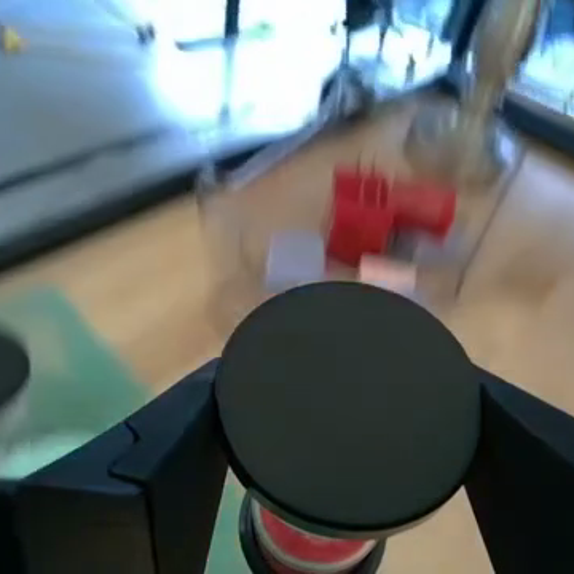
Looking at the picture, what's the actual width of the round black cap?
A. 4.4 cm
B. 15.8 cm
C. 8.3 cm
D. 29.9 cm
Answer:
A
Along the viewing direction, how far away is the round black cap?
A. 4.9 cm
B. 8.8 cm
C. 15.9 cm
D. 2.7 cm
Answer:
B
